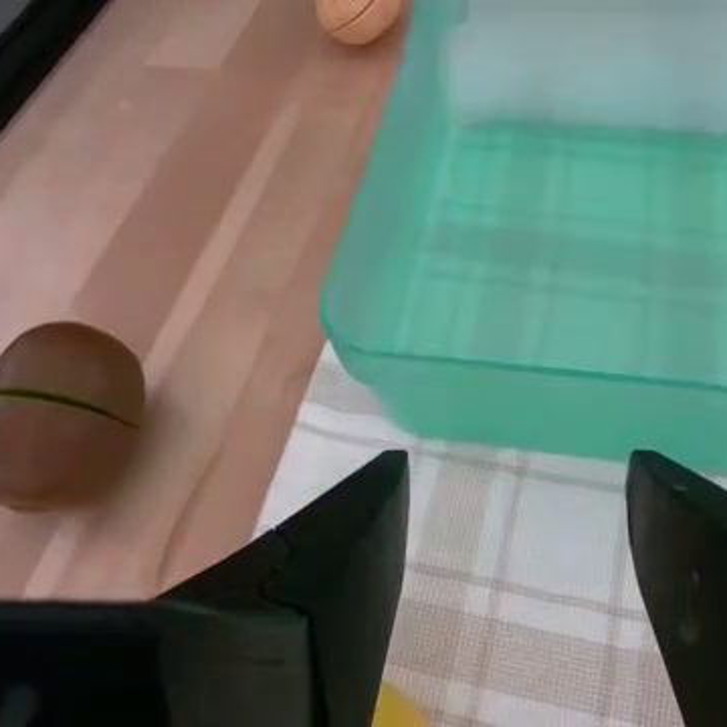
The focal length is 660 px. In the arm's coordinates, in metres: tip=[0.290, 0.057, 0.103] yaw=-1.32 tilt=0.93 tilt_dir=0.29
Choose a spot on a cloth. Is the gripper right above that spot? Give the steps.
Cloth: at (524, 647)
Where the gripper would land: (507, 627)
Offset right in the picture: about 0.005 m
Offset up in the picture: about -0.005 m
Picture right, in the arm's axes = (cos(yaw), sin(yaw)) = (cos(-1.32), sin(-1.32)) = (0.248, -0.969)
Picture up, in the arm's axes = (-sin(yaw), cos(yaw)) = (0.969, 0.248)
Move = offset right * picture right + offset up * picture up = 0.005 * (0.248, -0.969) + (-0.005) * (0.969, 0.248) = (-0.004, -0.006) m
Goal = tip + move = (0.290, 0.057) + (-0.004, -0.006) = (0.286, 0.051) m
Distance to move = sqrt((-0.004)^2 + (-0.006)^2) = 0.007 m
Lined up (within 0.02 m)? 0.007 < 0.02, so yes
